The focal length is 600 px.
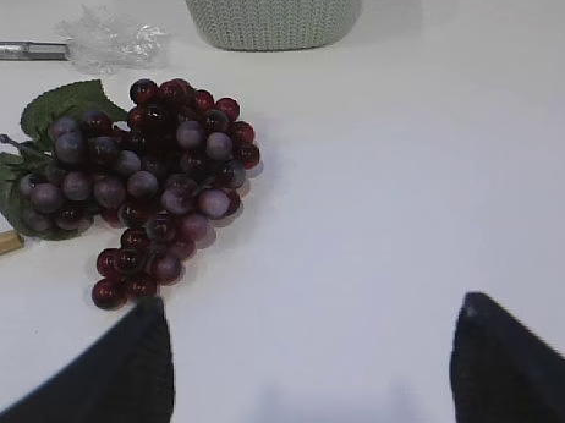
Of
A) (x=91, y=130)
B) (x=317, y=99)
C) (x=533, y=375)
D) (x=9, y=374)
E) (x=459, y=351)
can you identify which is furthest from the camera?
(x=317, y=99)

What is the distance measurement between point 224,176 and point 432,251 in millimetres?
144

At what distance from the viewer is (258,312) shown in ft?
1.210

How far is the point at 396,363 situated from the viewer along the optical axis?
34.7 centimetres

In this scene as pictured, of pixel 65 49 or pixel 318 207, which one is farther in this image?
pixel 65 49

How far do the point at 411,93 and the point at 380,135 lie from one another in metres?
0.053

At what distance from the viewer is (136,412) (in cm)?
9.9

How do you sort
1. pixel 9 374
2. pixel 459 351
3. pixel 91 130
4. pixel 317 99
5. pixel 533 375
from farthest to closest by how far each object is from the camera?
1. pixel 317 99
2. pixel 91 130
3. pixel 9 374
4. pixel 459 351
5. pixel 533 375

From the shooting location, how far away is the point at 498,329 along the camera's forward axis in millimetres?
100

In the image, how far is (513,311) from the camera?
363mm

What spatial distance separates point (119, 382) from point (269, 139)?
0.367 meters

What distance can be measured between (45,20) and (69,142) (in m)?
0.229

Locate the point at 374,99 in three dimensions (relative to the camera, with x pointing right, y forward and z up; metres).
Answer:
(0.073, 0.472, 0.089)

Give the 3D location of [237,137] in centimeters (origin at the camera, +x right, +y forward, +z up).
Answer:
(-3.0, 40.9, 5.0)

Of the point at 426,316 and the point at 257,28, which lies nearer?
the point at 426,316

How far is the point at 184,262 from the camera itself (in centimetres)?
39.1

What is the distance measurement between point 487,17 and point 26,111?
15.35 inches

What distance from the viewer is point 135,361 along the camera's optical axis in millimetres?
98

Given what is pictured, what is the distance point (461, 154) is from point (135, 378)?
14.91 inches

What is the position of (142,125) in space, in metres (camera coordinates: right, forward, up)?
(-0.091, 0.394, 0.056)

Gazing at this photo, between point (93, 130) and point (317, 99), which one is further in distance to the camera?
point (317, 99)

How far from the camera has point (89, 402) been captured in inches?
3.27

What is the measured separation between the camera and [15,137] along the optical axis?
18.00 inches
